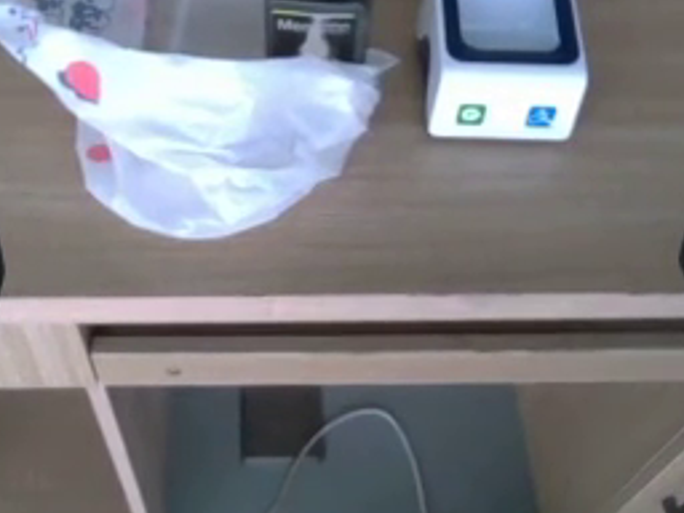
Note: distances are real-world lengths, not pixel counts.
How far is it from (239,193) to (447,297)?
140 mm

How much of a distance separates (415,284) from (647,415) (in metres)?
0.45

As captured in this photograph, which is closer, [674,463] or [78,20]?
[78,20]

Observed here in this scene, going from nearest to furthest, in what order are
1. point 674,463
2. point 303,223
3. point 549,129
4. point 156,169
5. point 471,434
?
point 156,169, point 303,223, point 549,129, point 674,463, point 471,434

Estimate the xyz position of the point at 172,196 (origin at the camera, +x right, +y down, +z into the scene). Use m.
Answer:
(-0.098, -0.033, 0.501)

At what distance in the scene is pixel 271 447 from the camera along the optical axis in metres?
1.22

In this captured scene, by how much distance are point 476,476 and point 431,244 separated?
2.459ft

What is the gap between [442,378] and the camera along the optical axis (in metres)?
0.66

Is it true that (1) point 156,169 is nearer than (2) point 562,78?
Yes

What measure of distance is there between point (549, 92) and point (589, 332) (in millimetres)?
171

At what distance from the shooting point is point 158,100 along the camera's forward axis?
494 mm

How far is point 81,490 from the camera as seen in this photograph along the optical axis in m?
1.05

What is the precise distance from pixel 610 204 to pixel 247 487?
0.75 metres

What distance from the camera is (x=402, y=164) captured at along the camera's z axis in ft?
1.95

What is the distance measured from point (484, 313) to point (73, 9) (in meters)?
0.35

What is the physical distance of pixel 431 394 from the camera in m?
1.29

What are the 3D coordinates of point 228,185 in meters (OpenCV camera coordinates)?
(-0.065, -0.039, 0.498)

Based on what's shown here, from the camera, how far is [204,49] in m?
0.63

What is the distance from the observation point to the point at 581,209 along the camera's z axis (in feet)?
1.92

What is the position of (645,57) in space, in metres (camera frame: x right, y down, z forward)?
(0.220, -0.145, 0.678)

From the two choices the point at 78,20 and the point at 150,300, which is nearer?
the point at 150,300

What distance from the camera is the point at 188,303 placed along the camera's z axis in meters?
0.52

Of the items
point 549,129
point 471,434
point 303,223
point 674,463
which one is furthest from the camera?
point 471,434
